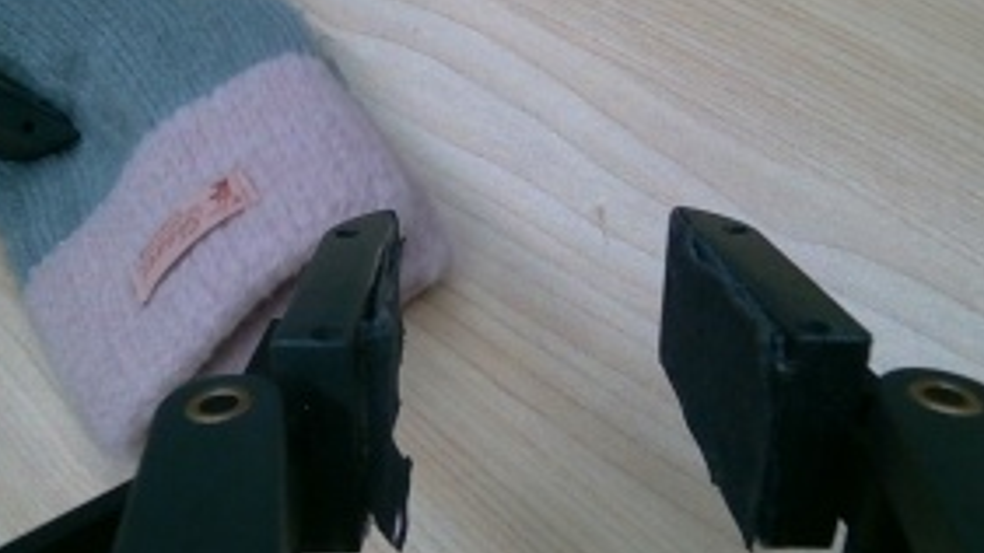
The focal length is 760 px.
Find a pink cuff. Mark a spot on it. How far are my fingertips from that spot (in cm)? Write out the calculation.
Where the fingertips would meet: pixel (528, 261), depth ~ 11.2 cm
Pink cuff: pixel (201, 264), depth ~ 16.5 cm
Ahead = object depth - fingertip depth = 16.5 - 11.2 = 5.3 cm
Right of the fingertips ~ -6.7 cm
Down from the fingertips ~ 0.4 cm
Total distance = sqrt(ahead**2 + right**2 + down**2) = sqrt(5.3**2 + (-6.7)**2 + 0.4**2) = 8.6 cm
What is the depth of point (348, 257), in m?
0.089
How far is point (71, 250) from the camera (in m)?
0.182
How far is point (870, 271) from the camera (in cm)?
17.2
